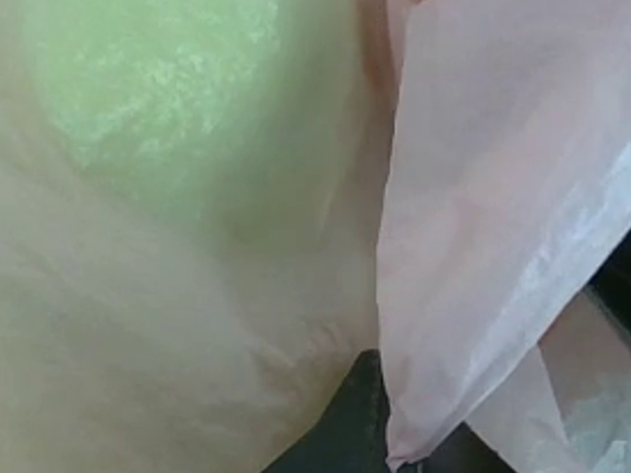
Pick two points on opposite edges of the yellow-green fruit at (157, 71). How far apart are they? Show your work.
True span ≈ 6.2 cm
Opposite edges: (32, 77), (360, 63)
Span in pixels = √((360 - 32)² + (77 - 63)²) = 328 px
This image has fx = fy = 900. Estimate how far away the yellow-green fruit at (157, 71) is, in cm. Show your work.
Distance = focal length × true span / span in pixels = 900 × 6.2 / 328 = 17.0 cm
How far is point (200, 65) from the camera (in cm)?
17.1
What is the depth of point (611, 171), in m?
0.13
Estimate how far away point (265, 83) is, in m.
0.17
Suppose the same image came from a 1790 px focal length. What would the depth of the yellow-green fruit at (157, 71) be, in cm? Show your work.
Distance = focal length × true span / span in pixels = 1790 × 6.2 / 328 = 33.8 cm
